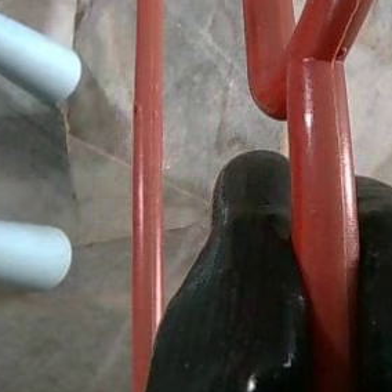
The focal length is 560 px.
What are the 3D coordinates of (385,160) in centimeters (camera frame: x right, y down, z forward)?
(23.8, -4.3, 67.3)

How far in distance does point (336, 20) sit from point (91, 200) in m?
0.738

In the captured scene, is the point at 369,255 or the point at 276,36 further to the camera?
the point at 276,36

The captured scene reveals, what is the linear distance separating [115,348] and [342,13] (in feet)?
2.361

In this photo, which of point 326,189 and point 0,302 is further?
point 0,302

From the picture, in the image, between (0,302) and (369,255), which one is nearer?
(369,255)

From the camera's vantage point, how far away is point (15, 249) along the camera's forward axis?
0.678 meters

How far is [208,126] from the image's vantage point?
75.0cm

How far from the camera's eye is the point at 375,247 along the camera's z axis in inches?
2.52

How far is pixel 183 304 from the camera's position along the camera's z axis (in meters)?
0.064

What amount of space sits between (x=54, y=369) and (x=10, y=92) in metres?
0.398

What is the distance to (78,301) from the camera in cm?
76.7

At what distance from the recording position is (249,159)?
9.0cm

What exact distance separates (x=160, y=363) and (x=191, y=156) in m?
0.693

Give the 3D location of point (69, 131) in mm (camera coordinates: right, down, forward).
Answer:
(-176, -92, 815)

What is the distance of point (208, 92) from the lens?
758 millimetres

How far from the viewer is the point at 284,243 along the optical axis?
0.067m
